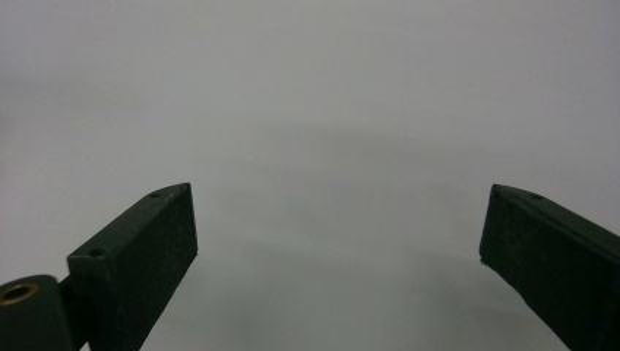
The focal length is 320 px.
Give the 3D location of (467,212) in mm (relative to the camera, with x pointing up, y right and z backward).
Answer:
(-15, 62, -125)

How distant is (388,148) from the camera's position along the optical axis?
5.74 inches

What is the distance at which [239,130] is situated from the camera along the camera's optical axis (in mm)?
156

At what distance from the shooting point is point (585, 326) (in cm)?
6.5

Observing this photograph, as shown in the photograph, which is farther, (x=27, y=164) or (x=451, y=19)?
(x=451, y=19)

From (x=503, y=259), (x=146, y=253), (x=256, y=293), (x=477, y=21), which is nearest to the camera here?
(x=146, y=253)

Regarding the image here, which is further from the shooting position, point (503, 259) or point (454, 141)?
point (454, 141)

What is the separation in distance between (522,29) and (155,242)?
240 millimetres

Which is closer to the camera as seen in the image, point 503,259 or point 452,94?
point 503,259

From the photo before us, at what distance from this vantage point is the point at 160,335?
0.336 ft

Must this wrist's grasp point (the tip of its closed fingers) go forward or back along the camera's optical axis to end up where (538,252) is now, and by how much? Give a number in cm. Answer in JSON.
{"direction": "back", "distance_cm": 3.8}

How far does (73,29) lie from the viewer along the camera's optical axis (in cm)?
22.1

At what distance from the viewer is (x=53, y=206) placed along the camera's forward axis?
133 millimetres

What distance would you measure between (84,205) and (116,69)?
98mm

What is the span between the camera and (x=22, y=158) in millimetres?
150

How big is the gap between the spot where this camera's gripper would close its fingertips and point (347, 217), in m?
0.018

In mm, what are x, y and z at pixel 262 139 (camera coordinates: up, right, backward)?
(17, -22, -152)

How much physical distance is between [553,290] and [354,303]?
56 mm

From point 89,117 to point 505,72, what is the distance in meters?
0.226

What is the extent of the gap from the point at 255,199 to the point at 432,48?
142mm

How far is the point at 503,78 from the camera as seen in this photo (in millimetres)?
173

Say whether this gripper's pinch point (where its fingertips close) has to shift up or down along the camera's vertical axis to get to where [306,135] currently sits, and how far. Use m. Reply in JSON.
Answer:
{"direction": "up", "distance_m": 0.026}

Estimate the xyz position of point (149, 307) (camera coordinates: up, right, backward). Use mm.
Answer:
(-26, -31, -62)

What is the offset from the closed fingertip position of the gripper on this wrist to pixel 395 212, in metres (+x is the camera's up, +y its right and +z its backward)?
(-0.008, 0.025, -0.014)

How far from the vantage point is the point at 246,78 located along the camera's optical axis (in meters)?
0.181

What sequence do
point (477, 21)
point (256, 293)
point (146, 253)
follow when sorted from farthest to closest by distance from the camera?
point (477, 21) → point (256, 293) → point (146, 253)
